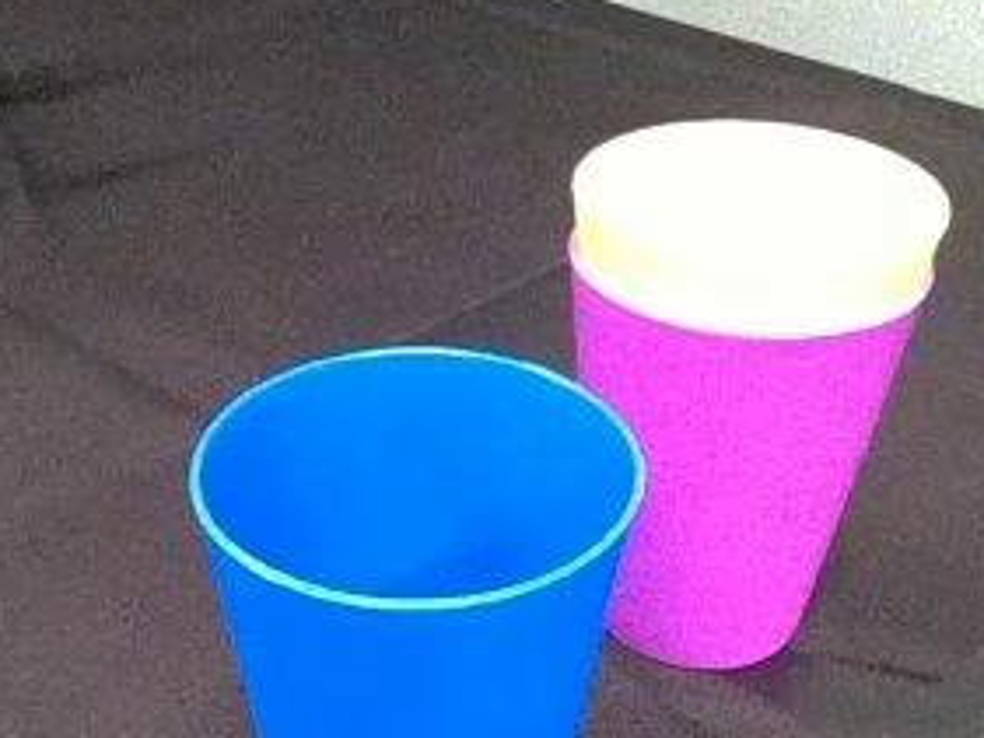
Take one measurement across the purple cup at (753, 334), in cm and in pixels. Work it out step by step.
Physical size ≈ 10.6 cm
Opposite edges: (733, 671), (766, 123)
Size in the image = sqrt((766 - 733)^2 + (671 - 123)^2) = 549 px
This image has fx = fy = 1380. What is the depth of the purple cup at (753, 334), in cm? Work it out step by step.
Distance = focal length * physical size / size in the image = 1380 * 10.6 / 549 = 26.6 cm
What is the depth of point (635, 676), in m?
0.28
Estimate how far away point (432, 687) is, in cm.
17.9
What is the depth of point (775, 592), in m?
0.27
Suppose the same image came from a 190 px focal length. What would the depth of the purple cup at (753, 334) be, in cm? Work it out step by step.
Distance = focal length * physical size / size in the image = 190 * 10.6 / 549 = 3.7 cm
